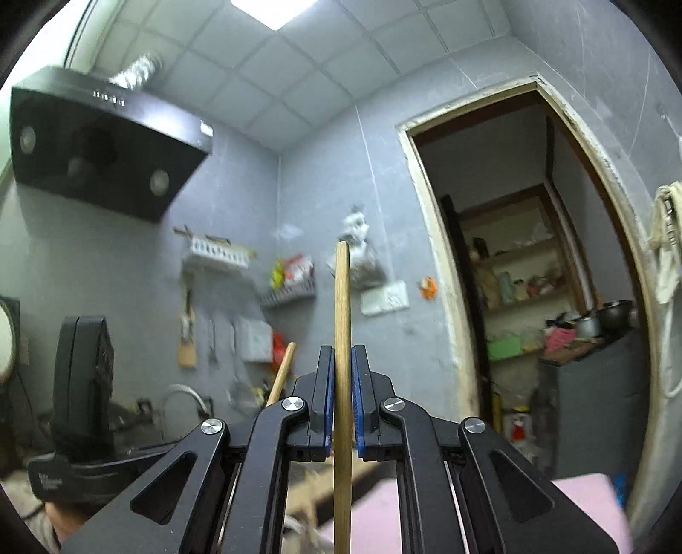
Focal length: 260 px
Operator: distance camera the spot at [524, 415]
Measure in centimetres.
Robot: 122.6 centimetres.
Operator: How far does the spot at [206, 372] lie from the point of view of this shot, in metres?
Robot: 0.838 metres.
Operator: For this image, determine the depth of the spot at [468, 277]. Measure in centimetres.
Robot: 152.8 centimetres.
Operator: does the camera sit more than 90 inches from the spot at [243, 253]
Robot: No.
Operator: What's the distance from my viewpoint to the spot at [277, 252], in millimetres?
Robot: 1300 millimetres.
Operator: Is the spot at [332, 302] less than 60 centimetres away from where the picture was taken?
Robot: No.
